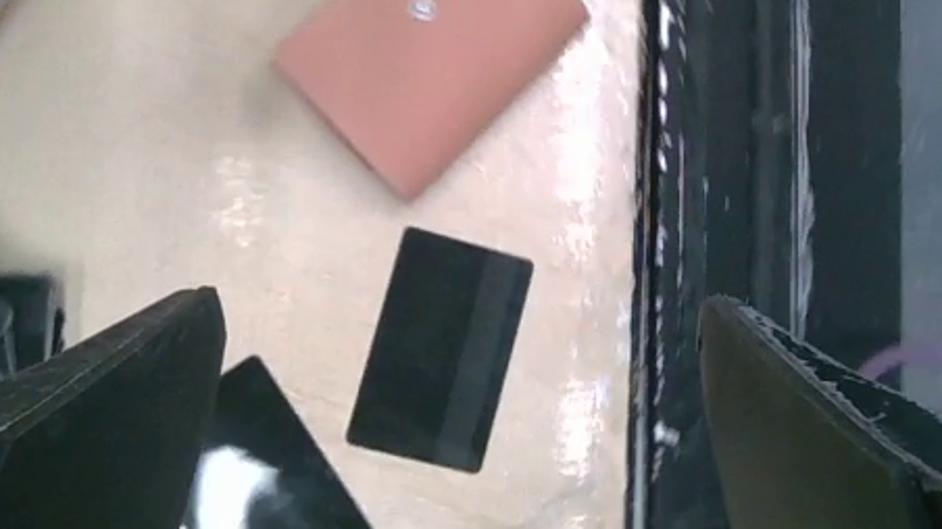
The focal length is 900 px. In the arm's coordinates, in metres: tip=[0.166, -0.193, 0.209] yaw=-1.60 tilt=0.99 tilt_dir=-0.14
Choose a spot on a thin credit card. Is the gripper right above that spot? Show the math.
Thin credit card: at (457, 288)
Going straight down, the gripper lands at: (387, 307)
Offset right in the picture ≈ 0.027 m
Offset up in the picture ≈ 0.008 m
Picture right, in the arm's axes = (cos(yaw), sin(yaw)) = (cos(-1.60), sin(-1.60)) = (-0.029, -1.000)
Picture up, in the arm's axes = (-sin(yaw), cos(yaw)) = (1.000, -0.029)
Move = offset right × picture right + offset up × picture up = 0.027 × (-0.029, -1.000) + 0.008 × (1.000, -0.029) = (0.007, -0.027) m
New position = tip + move = (0.166, -0.193) + (0.007, -0.027) = (0.173, -0.220) m
Distance to move = √(0.007² + (-0.027)²) = 0.028 m
Lined up (within 0.02 m)? 0.028 ≥ 0.02, so no
